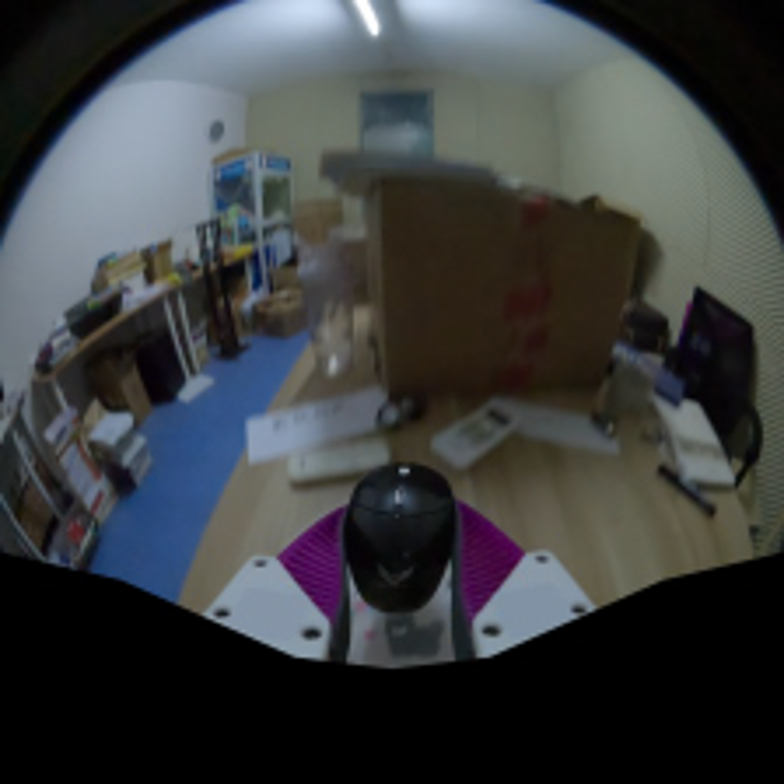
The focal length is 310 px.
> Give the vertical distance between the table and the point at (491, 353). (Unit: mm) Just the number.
78
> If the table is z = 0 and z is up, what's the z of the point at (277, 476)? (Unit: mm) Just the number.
0
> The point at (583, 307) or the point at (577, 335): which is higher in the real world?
point at (583, 307)
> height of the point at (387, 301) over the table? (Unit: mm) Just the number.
159
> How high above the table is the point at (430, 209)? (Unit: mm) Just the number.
277
